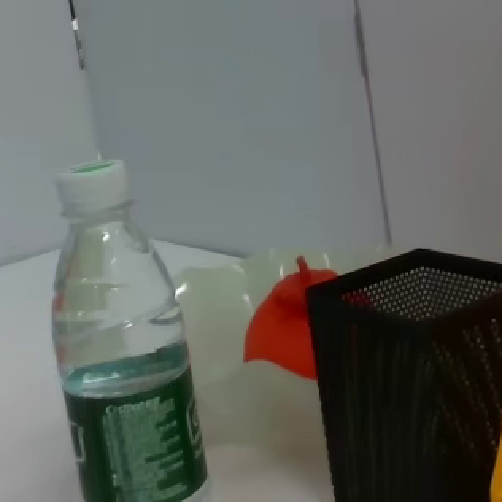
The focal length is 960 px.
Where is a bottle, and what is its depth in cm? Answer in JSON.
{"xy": [123, 367], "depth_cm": 41.7}
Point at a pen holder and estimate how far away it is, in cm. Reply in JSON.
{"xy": [413, 377], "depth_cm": 37.3}
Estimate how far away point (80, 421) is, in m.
0.427
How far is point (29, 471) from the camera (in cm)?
54.3
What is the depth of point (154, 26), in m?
0.918
